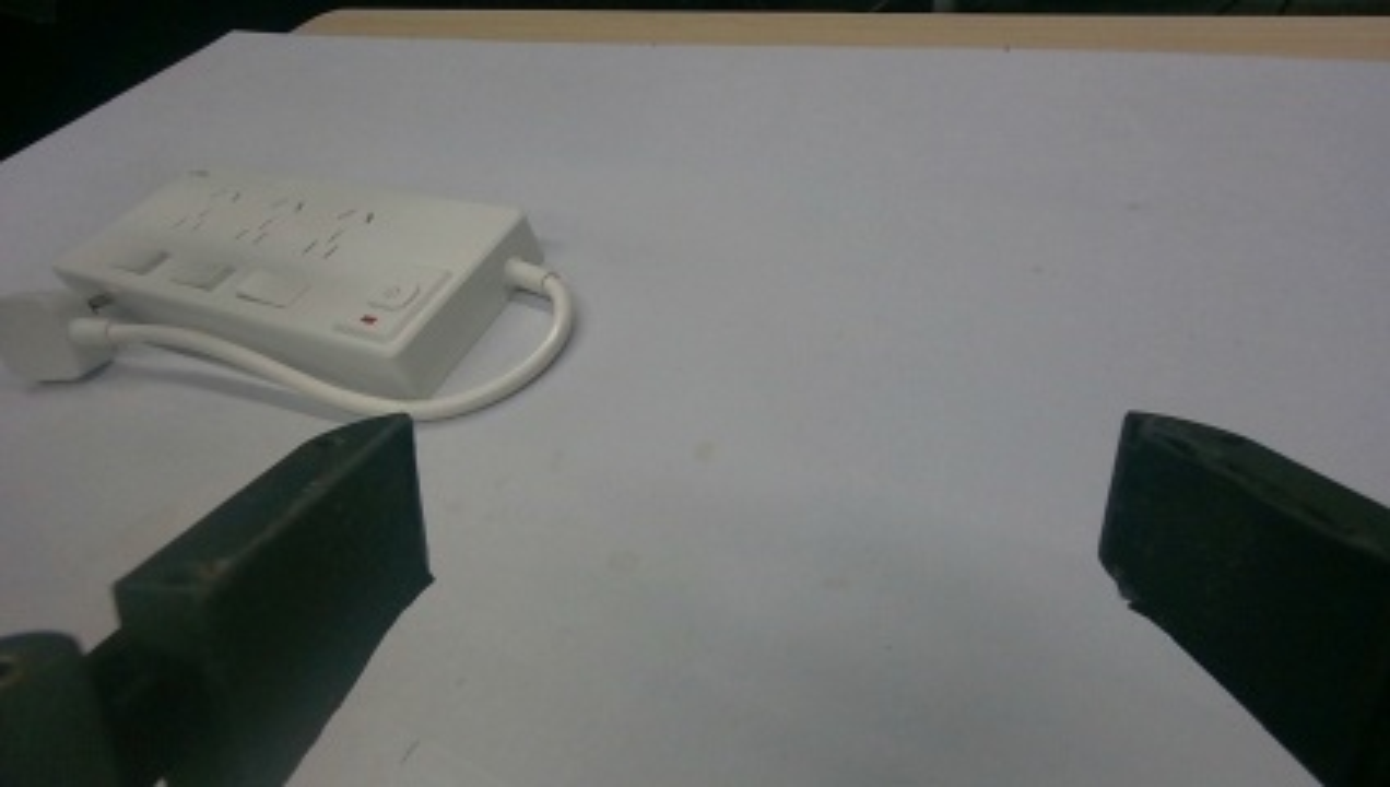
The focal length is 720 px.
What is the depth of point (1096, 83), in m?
0.331
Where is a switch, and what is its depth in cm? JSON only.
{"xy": [263, 286], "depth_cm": 28.0}
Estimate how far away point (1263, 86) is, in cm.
30.6
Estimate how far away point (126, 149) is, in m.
0.474
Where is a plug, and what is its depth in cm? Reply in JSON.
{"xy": [40, 352], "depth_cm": 28.8}
